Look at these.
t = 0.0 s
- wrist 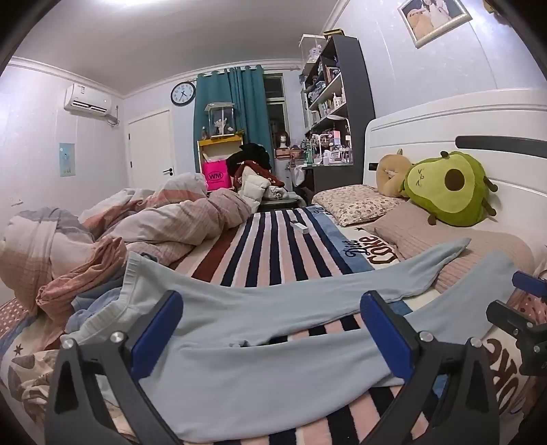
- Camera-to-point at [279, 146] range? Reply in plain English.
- Roughly 294.6 cm from the viewpoint.
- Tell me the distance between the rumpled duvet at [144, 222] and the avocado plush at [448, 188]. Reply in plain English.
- About 106.9 cm, straight-line.
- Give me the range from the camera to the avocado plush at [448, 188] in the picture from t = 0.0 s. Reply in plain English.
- Around 52.2 cm.
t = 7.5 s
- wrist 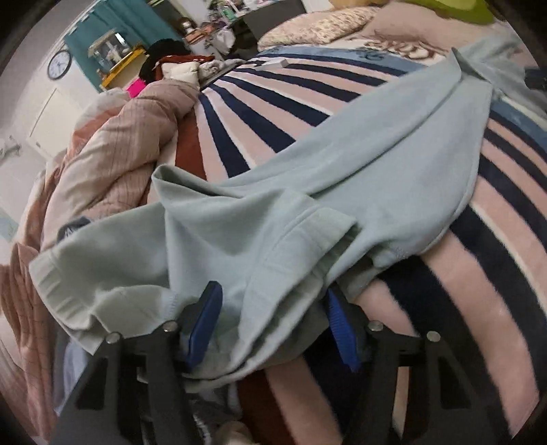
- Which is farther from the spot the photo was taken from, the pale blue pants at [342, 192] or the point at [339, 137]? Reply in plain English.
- It's the point at [339, 137].
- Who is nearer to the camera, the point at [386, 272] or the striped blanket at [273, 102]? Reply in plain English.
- Looks like the point at [386, 272].
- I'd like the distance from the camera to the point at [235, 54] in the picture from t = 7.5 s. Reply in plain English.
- 143.4 cm, roughly.
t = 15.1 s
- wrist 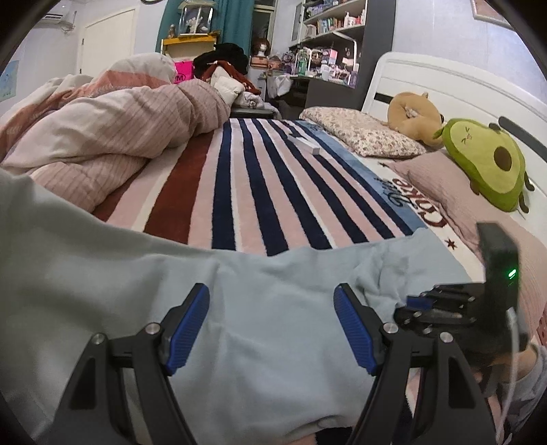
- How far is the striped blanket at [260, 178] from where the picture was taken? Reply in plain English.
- It's 44.0 cm away.
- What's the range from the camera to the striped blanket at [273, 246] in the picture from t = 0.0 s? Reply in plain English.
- The depth is 80.7 cm.
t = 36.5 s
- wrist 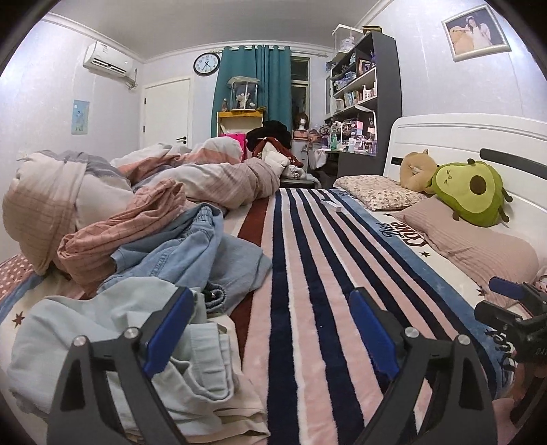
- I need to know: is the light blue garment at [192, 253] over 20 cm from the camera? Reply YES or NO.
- YES
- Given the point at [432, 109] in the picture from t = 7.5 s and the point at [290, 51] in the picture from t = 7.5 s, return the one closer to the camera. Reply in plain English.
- I'd say the point at [432, 109] in the picture from t = 7.5 s.
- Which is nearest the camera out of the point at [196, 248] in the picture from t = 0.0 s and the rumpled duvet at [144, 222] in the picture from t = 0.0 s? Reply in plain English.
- The nearer one is the rumpled duvet at [144, 222] in the picture from t = 0.0 s.
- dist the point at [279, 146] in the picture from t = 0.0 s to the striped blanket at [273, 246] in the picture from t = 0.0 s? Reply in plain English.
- Estimated: 251.4 cm.
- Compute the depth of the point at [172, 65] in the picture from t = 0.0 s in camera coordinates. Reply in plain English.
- Maybe 210.0 cm.
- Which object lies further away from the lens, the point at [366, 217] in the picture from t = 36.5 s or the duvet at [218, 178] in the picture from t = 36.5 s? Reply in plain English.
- Looks like the point at [366, 217] in the picture from t = 36.5 s.
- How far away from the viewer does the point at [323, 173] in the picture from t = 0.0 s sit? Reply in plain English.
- The camera is 149.9 cm from the point at [323, 173] in the picture from t = 0.0 s.
